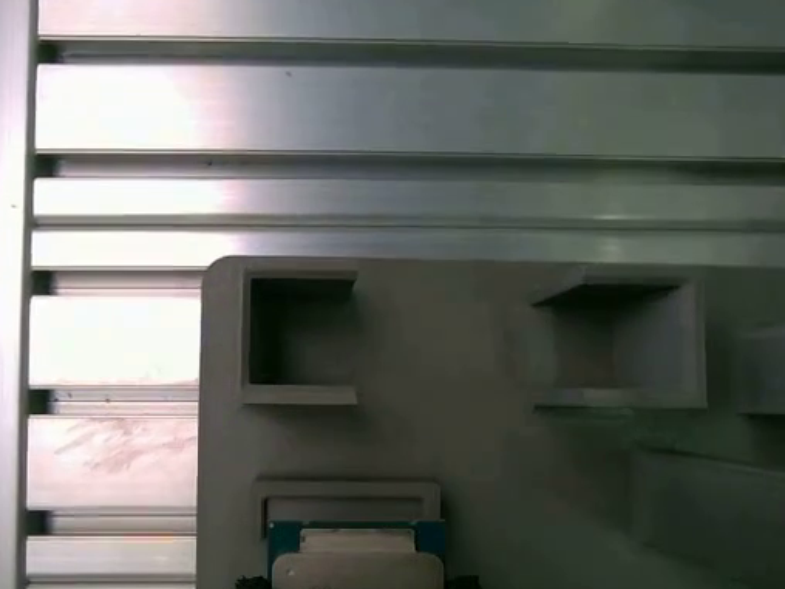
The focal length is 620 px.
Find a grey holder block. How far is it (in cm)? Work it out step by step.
Location: (618, 336)
Opposite edges: (533, 337), (703, 337)
Size in the image = 703 - 533 = 170 px
True size ≈ 5.0 cm
Depth = focal length * true size / size in the image = 620 * 5.0 / 170 = 18.2 cm
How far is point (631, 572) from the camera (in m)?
0.20
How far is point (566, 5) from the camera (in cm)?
21.2
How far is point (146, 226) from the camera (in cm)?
20.7
